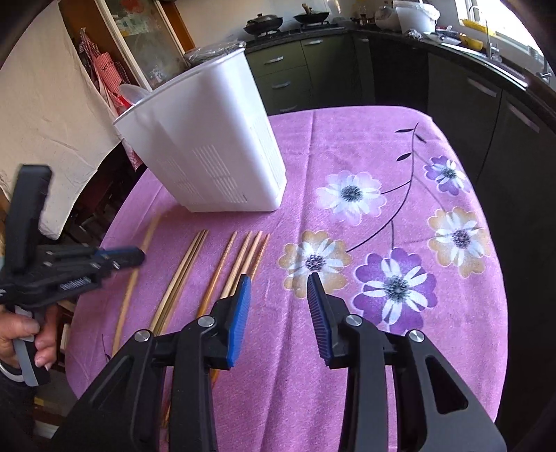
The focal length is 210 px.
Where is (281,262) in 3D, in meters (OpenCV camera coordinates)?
(0.004, 0.030, 0.191)

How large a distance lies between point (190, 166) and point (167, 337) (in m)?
0.16

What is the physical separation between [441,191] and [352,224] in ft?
0.37

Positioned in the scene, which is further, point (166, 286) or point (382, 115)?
point (382, 115)

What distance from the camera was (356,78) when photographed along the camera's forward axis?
131.1cm

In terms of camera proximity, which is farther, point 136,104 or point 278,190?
point 278,190

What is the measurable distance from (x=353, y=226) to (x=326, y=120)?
0.702ft

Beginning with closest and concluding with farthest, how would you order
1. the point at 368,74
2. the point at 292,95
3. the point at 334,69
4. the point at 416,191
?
the point at 416,191
the point at 368,74
the point at 334,69
the point at 292,95

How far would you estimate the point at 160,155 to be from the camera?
0.591 ft

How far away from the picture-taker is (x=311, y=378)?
12.7 centimetres

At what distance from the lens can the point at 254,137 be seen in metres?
0.16

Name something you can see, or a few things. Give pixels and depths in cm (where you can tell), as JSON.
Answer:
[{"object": "white holder", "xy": [208, 146], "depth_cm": 16.2}, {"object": "counter", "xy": [274, 41]}]

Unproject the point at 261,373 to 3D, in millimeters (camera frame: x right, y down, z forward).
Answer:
(-12, 112, 139)

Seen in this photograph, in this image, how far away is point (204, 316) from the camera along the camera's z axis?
8.0 cm

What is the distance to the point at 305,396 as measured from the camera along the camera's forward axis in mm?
120

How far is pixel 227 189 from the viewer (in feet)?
0.69

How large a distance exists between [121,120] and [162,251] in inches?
6.64

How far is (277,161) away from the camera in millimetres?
210
